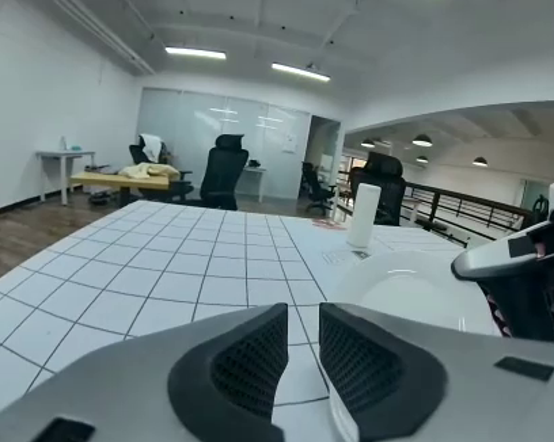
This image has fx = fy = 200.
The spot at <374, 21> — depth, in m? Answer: 2.36 m.
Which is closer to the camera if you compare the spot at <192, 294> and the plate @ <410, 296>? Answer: The plate @ <410, 296>.
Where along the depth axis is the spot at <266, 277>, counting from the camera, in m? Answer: 0.35 m.
